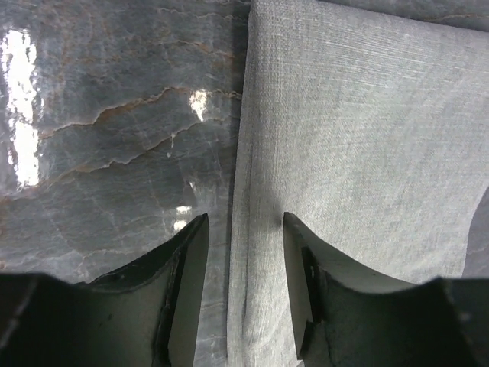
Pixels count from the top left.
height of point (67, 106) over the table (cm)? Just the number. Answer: 0.0
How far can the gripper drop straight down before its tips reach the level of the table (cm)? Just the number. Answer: 2.3
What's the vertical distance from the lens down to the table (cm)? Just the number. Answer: 13.6
